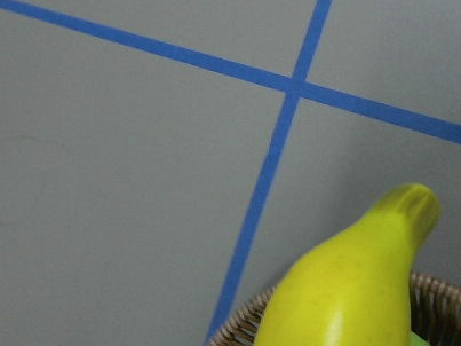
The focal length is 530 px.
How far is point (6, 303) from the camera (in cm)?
38.9
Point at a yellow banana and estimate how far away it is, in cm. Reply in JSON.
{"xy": [334, 328], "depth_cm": 11.5}
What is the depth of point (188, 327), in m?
0.333
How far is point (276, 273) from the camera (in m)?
0.318
